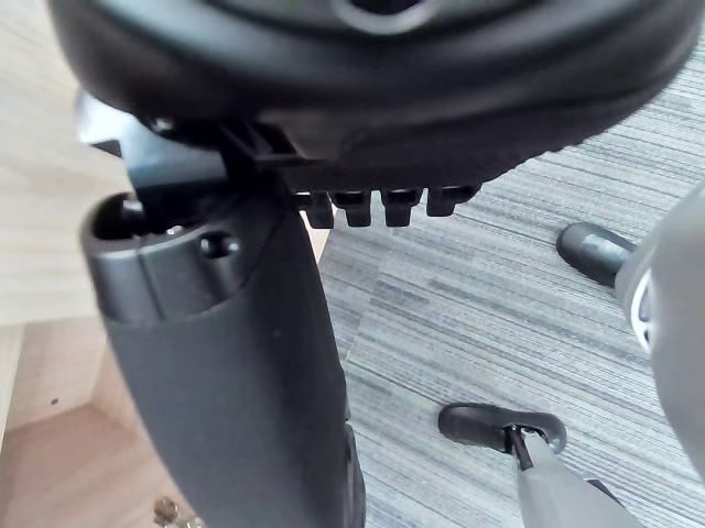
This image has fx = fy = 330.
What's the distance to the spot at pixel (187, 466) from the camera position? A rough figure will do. It's about 0.06 metres away.
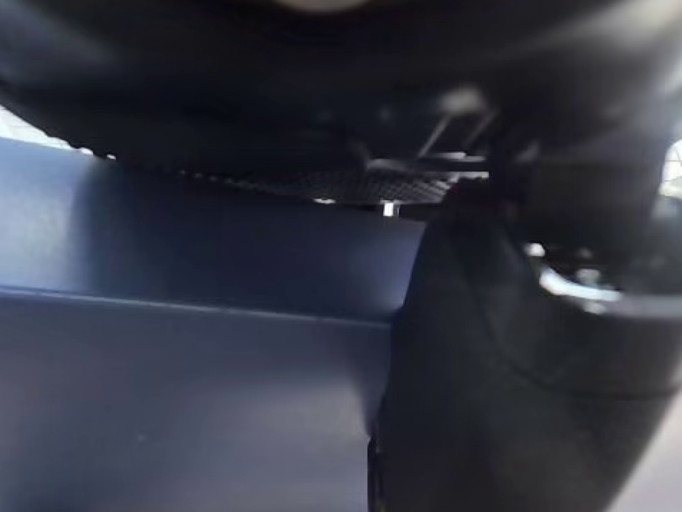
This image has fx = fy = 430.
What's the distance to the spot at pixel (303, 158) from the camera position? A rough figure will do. It's about 0.06 metres away.
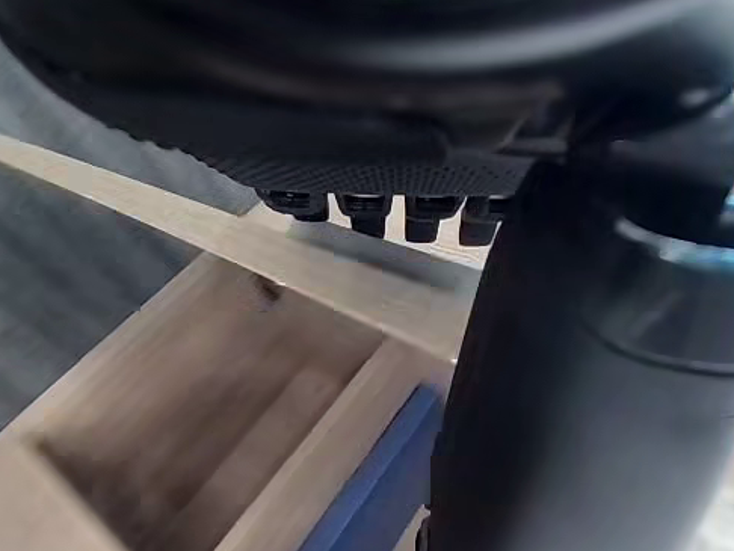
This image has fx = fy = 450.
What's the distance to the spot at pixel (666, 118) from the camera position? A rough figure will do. It's about 0.04 metres away.
